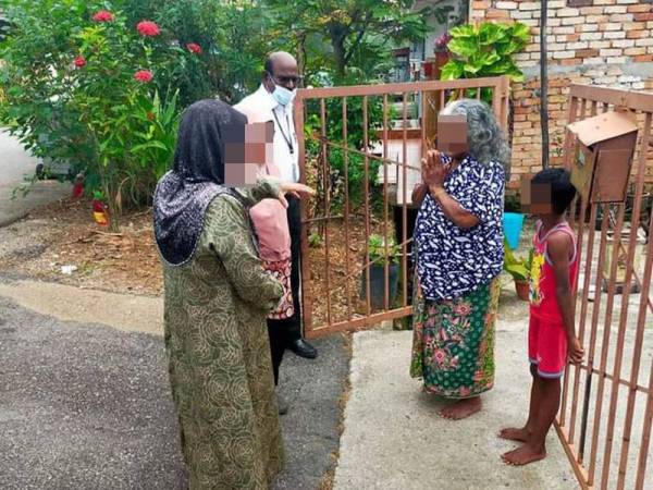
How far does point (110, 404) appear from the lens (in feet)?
11.3

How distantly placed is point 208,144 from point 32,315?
3.00 metres

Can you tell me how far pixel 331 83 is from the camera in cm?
780

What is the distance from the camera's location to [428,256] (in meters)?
3.07

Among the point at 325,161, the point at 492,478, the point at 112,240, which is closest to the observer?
the point at 492,478

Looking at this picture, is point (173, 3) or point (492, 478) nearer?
point (492, 478)

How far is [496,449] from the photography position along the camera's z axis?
304 centimetres

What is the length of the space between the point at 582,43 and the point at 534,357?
16.1 ft

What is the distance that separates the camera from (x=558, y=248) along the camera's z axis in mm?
2500

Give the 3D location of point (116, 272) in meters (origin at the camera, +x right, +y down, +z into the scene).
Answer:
(-1.77, 0.23, 5.36)

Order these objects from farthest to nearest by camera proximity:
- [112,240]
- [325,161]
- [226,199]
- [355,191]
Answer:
[355,191] > [112,240] > [325,161] > [226,199]

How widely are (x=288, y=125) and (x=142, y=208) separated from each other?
11.6ft

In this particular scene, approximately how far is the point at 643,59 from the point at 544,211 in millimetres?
5147

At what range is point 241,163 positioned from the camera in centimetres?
225

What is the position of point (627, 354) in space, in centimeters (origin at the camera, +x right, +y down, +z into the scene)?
(186, 68, 392)

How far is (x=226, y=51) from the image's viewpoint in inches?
283

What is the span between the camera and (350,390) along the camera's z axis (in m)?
3.62

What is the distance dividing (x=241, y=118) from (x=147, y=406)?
75.0 inches

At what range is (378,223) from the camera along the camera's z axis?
683cm

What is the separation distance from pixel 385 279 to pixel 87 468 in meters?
2.15

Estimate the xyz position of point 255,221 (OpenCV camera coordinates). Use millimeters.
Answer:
(-342, -112, 3033)

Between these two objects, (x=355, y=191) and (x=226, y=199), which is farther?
(x=355, y=191)

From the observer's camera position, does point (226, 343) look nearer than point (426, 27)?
Yes
